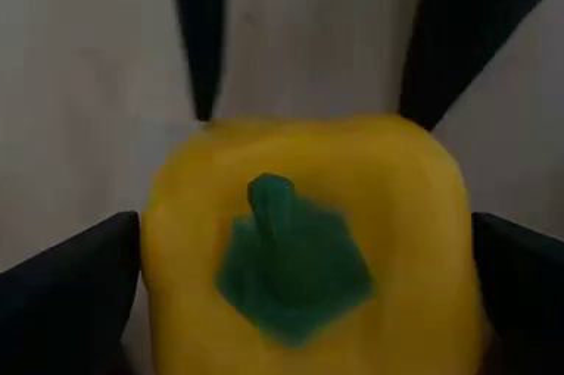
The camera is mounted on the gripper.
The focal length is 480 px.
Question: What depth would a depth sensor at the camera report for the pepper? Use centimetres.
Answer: 9.1 centimeters.

